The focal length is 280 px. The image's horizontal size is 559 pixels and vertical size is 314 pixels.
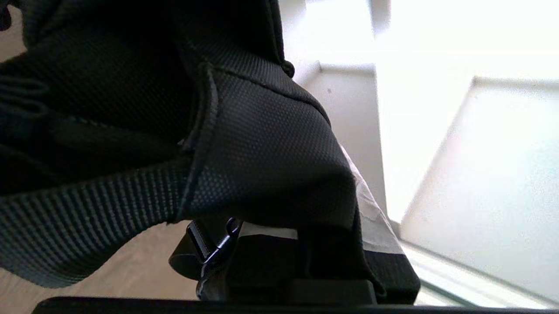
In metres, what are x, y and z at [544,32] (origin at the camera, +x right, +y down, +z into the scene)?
(0.475, -0.227, 0.497)

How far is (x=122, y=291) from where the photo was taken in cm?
66.1

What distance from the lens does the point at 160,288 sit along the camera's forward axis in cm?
75.0

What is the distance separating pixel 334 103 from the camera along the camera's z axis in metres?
0.756

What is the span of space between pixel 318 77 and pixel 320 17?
176 millimetres

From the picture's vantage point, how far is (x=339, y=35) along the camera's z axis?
0.753 meters

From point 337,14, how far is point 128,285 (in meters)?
0.846

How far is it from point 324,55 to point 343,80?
3.78 inches

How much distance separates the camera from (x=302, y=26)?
30.76 inches

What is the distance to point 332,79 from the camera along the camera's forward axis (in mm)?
831

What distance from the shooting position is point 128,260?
655 millimetres

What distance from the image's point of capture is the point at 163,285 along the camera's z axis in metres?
0.750

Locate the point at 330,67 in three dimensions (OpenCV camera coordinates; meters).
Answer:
(0.151, -0.270, 0.829)

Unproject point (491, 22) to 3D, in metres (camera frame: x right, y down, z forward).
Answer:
(0.402, -0.258, 0.524)

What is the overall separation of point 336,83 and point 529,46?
42.2 centimetres

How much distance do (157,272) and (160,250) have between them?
0.064 m

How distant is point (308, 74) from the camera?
0.876 meters
